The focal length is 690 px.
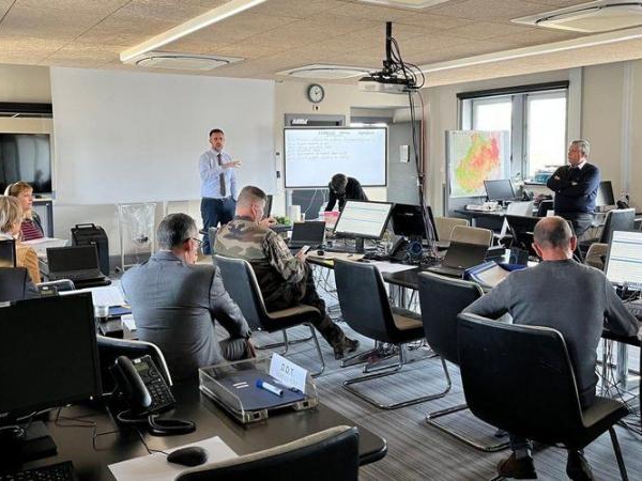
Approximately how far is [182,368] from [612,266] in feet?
7.34

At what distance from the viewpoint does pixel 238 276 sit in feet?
14.5

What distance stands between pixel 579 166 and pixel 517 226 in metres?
2.28

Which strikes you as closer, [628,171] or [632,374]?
[632,374]

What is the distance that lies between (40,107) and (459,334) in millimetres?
7099

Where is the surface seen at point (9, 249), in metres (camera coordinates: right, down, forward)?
(-1.59, 0.05, 3.53)

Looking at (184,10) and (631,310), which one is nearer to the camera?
(631,310)

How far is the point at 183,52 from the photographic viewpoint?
21.2 ft

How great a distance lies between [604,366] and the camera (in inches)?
153

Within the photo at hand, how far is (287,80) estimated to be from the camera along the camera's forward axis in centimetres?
996

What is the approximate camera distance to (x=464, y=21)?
5155 millimetres

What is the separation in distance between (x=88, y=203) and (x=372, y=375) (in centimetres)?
515

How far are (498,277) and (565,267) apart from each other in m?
1.19

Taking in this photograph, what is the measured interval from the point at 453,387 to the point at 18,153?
244 inches

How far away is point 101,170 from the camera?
8423 millimetres

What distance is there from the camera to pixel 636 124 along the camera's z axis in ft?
26.7

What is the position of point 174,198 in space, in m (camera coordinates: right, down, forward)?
(-1.90, -0.55, 9.00)

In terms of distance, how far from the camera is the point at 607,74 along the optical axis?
27.6ft

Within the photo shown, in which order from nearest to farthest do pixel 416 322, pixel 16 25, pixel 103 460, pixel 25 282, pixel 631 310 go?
pixel 103 460 < pixel 25 282 < pixel 631 310 < pixel 416 322 < pixel 16 25

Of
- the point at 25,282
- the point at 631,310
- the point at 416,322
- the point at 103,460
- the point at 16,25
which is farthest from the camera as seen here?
the point at 16,25

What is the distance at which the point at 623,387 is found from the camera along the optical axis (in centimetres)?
398

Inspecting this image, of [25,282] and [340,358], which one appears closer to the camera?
[25,282]

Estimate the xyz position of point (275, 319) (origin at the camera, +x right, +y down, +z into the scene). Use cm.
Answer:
(-29, 51, 444)
